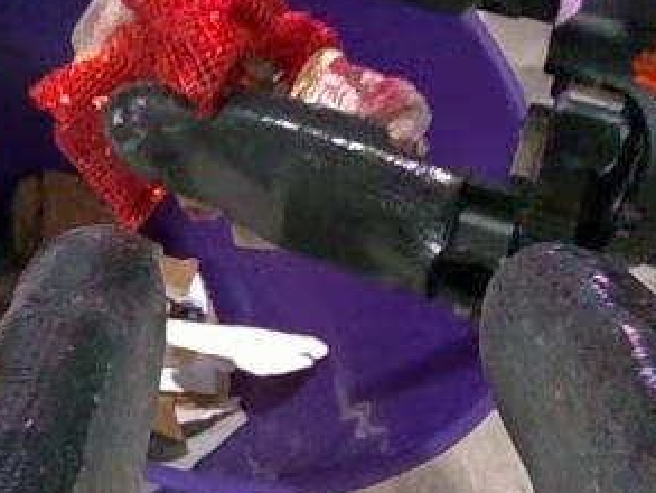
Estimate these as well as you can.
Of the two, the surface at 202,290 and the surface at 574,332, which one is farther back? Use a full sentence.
Comparing the surface at 202,290 with the surface at 574,332, the object at greater depth is the surface at 202,290.
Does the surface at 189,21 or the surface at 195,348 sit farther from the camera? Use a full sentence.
Between the surface at 189,21 and the surface at 195,348, the object deeper in the scene is the surface at 195,348.
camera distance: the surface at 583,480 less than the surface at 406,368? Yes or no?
Yes.
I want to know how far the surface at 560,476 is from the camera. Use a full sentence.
From the lens, the surface at 560,476 is about 3.3 inches away.
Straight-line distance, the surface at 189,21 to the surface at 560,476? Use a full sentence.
The surface at 189,21 and the surface at 560,476 are 4.1 inches apart.
